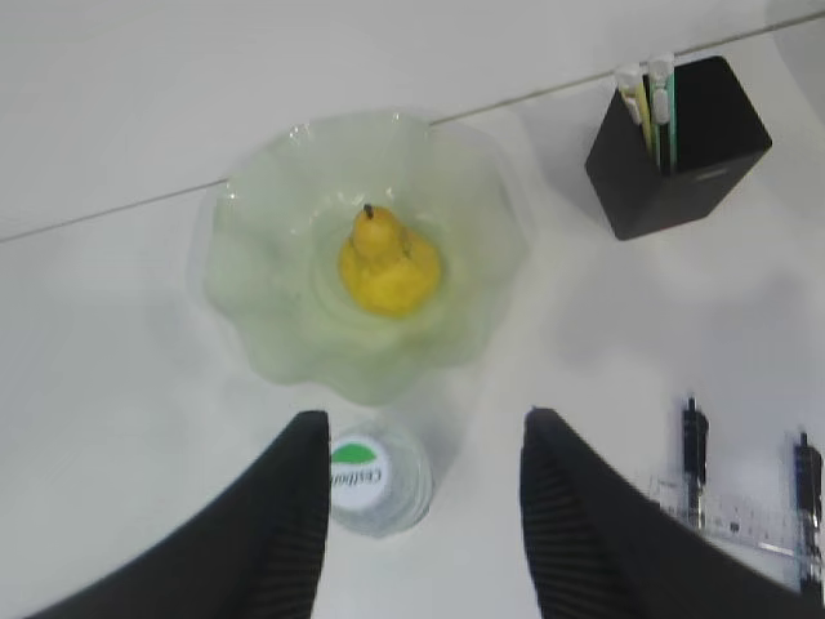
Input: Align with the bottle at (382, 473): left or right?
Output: left
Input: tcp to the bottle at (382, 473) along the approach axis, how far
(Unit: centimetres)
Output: 12.1
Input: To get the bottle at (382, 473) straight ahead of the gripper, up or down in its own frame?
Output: down
